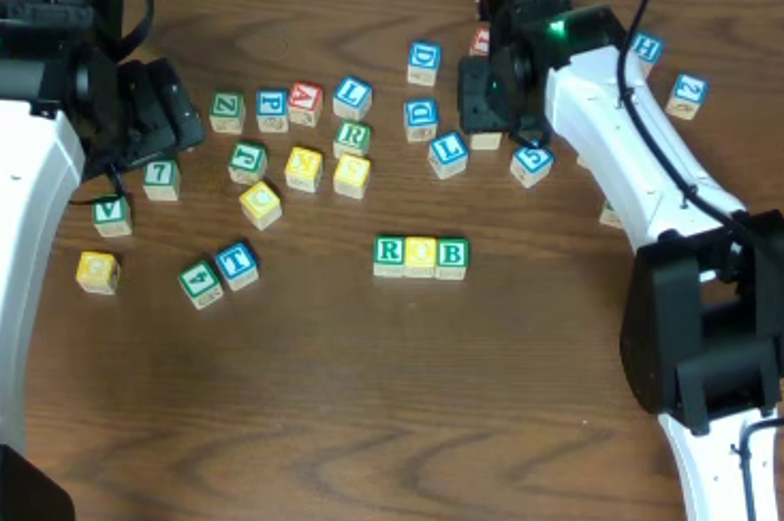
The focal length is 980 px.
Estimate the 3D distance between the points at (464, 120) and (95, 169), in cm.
34.9
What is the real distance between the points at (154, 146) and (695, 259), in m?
0.38
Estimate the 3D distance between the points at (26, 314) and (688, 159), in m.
0.41
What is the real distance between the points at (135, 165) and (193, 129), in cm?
5.1
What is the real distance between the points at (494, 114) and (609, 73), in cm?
21.8
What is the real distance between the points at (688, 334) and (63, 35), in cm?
39.7
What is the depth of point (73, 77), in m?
0.52
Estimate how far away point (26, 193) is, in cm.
48.0
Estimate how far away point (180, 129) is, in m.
0.72
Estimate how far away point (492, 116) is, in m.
0.89
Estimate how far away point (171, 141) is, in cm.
69.6
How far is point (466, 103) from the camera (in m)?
0.89
